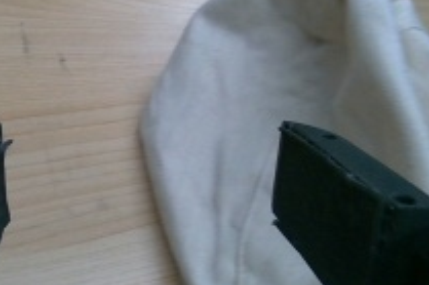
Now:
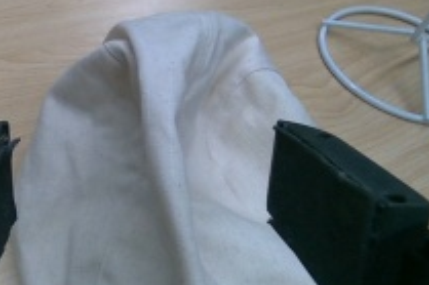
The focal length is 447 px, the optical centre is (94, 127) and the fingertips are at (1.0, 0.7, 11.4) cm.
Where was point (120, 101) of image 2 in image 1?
[282, 23]
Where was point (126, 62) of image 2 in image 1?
out of view
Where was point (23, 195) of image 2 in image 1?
[162, 109]
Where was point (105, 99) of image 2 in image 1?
[266, 20]
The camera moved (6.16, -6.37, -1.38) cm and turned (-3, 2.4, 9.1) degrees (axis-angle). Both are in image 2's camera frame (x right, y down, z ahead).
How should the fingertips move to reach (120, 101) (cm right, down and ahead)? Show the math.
Same point in image 1: (282, 23)
Lens distortion: small
Without the rotation = (282, 23) rotated by (3, -2.4, -9.1) degrees = (243, -27)
Parallax in y = -27 − 101 = -128 px
Pixels from centre = -27 − 127 = -154 px
Depth = (focal length × move down − pixels from centre × move ahead) / parallax = (447 × (-6.37) − (-154) × (-1.38)) / (-128) = (-2847.39 − 212.52) / (-128) = -3059.91 / (-128) = 23.9 cm
Right of the camera = (x − centre x) × depth / focal length = (120 − 94) × 23.9 / 447 = 1.4 cm
Down from the camera = (y − centre y) × depth / focal length = (101 − 127) × 23.9 / 447 = -1.4 cm
From the fingertips = (right, down, depth) − fingertips = (1.4, -1.4, 23.9) − (1.0, 0.7, 11.4) = (0.4, -2.1, 12.5) cm
Would closing now pinch that exact spot? no
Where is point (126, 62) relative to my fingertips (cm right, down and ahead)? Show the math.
Same point in image 1: out of view, so can't triangulate
Depth by eye ≈ 21.9 cm
Right of the camera = (x − centre x) × depth / focal length = (126 − 94) × 21.9 / 447 = 1.6 cm
Down from the camera = (y − centre y) × depth / focal length = (62 − 127) × 21.9 / 447 = -3.2 cm
From the fingertips = (right, down, depth) − fingertips = (1.6, -3.2, 21.9) − (1.0, 0.7, 11.4) = (0.6, -3.9, 10.5) cm
Would closing now pinch that exact spot? no
